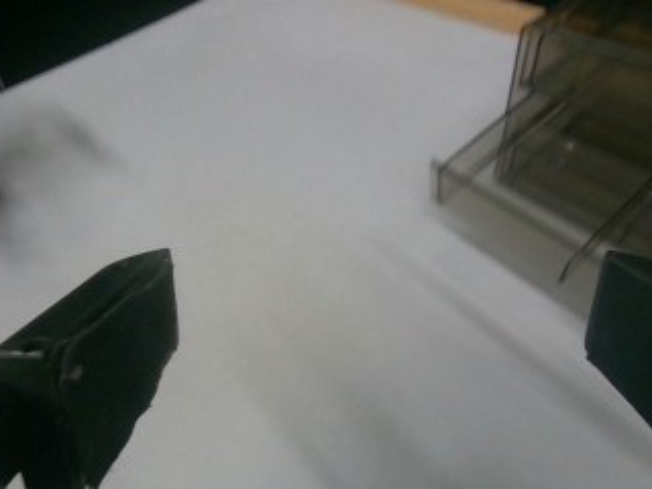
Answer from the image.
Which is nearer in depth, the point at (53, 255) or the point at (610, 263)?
The point at (610, 263) is closer to the camera.
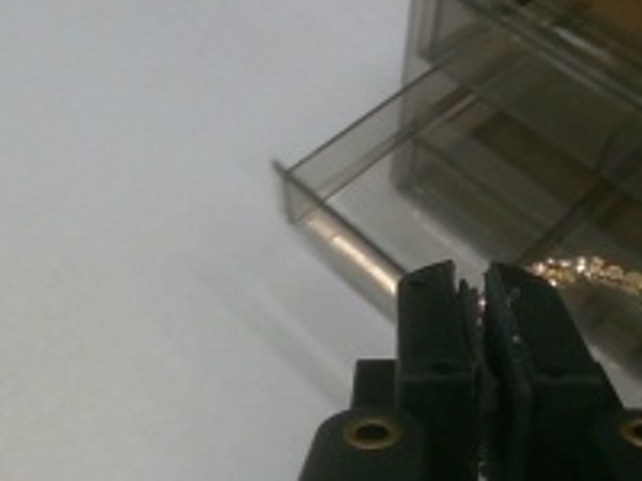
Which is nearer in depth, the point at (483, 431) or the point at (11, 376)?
The point at (483, 431) is closer to the camera.
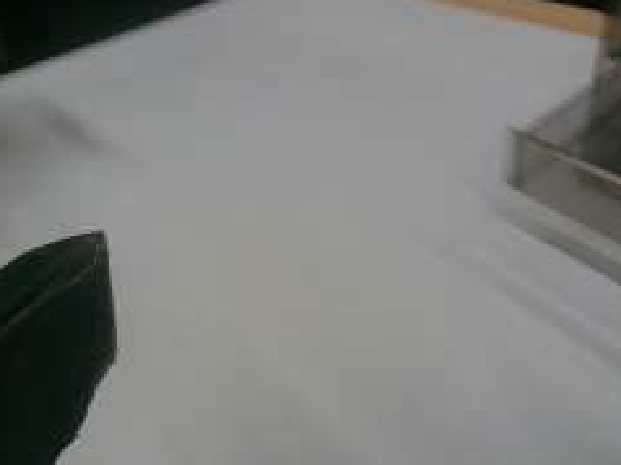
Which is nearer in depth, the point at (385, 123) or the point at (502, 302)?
The point at (502, 302) is closer to the camera.
